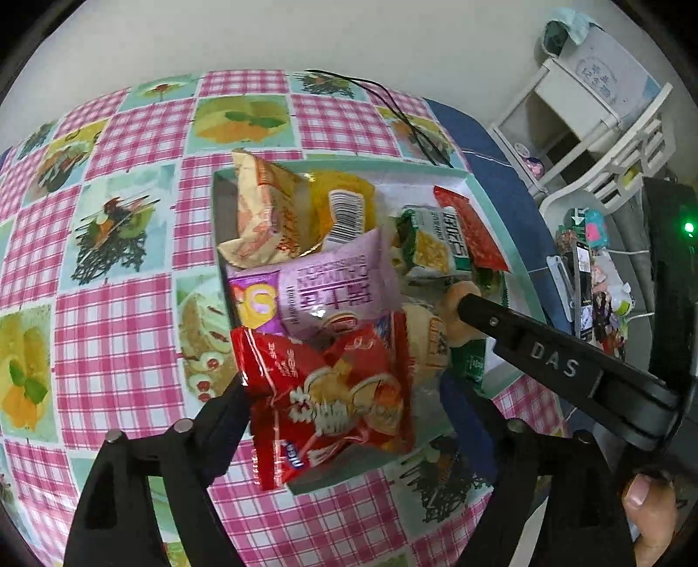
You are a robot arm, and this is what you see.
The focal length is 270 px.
Question: which is deeper the surface at (324,377) or the surface at (358,483)
Answer: the surface at (358,483)

Question: Please give distance of the surface at (324,377) from the surface at (358,455).
Answer: 8.5 centimetres

Question: The surface at (244,103) or the surface at (234,155): which one is nearer the camera?
Answer: the surface at (234,155)

Question: When you look at this photo, can you tell me which of the two, the surface at (551,263) or the surface at (446,310), is positioned farther away from the camera that took it?
Answer: the surface at (551,263)

Question: Please determine how far apart the surface at (446,310) and the surface at (234,155) are.
Answer: 18.9 centimetres

